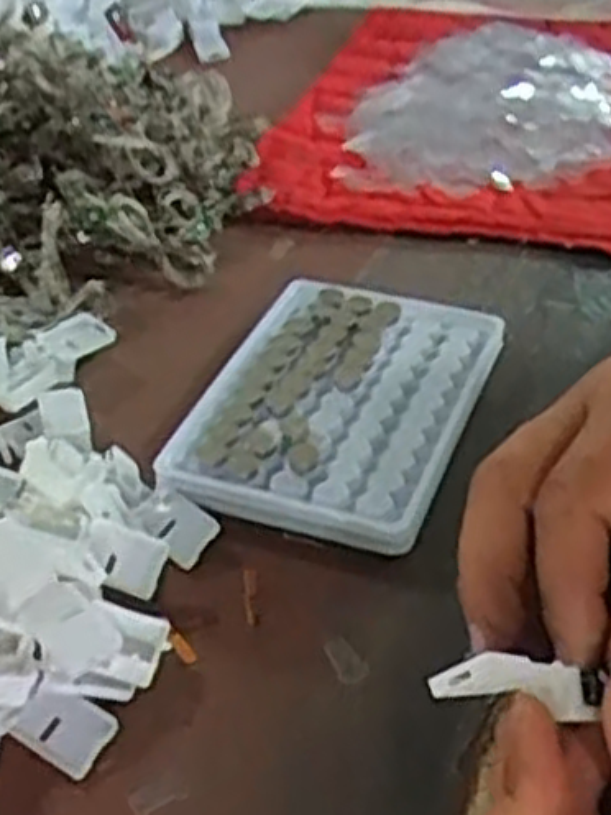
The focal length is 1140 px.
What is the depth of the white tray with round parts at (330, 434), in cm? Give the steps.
Edges: (377, 290), (271, 527)
Physical size ≈ 9.9 cm
Size in pixels = √((377 − 271)² + (527 − 290)²) = 260 px
Depth = focal length × physical size / size in pixels = 1140 × 9.9 / 260 = 43.4 cm
